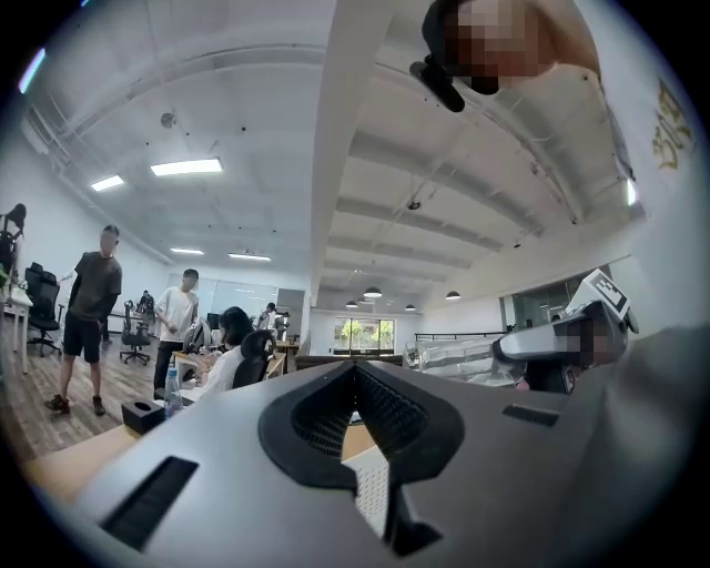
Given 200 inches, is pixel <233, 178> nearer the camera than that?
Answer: Yes
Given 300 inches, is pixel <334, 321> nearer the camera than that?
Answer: Yes
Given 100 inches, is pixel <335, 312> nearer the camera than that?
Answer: No
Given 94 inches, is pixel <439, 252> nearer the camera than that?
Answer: No
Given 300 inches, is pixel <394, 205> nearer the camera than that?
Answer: Yes
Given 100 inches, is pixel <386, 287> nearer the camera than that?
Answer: No
